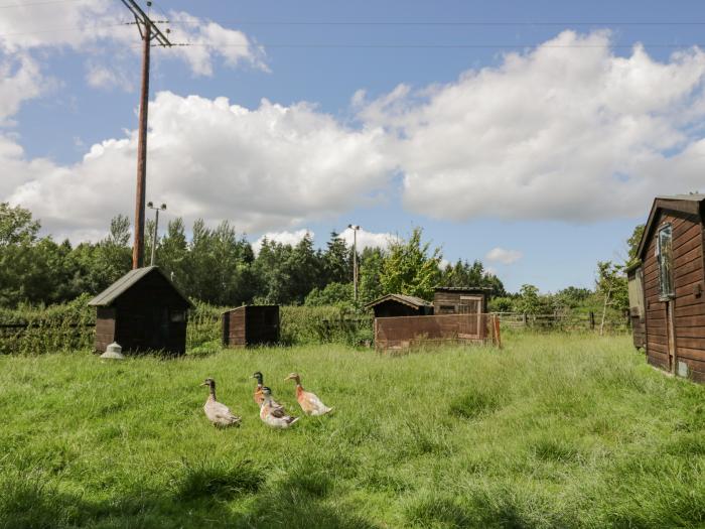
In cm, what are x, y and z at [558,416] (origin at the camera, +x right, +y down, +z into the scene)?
(324, 240, 749)

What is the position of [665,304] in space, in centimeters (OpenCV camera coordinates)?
(747, 96, 1135)

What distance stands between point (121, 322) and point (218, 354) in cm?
327

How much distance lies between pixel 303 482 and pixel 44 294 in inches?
1916

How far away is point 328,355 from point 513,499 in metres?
10.4

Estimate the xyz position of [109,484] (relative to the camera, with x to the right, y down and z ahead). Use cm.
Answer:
(-288, 260, 563)

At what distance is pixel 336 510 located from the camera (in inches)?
186

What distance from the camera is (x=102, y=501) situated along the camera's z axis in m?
5.12

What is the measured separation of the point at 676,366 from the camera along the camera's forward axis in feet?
33.9

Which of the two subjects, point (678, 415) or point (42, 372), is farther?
point (42, 372)

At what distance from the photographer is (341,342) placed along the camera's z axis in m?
22.1

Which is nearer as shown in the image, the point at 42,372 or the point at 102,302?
the point at 42,372

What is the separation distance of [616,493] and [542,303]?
32449mm

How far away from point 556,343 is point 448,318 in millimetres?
4746

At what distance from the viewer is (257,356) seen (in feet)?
49.0

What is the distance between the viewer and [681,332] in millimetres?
10070

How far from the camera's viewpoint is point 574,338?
21.6m

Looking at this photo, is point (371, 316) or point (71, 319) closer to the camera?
point (71, 319)

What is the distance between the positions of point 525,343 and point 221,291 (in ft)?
163

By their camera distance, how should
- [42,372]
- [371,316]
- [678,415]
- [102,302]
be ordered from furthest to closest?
1. [371,316]
2. [102,302]
3. [42,372]
4. [678,415]

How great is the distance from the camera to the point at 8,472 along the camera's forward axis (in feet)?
18.6

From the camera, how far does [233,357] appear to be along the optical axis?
14.6 m

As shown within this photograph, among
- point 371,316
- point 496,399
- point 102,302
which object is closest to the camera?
point 496,399
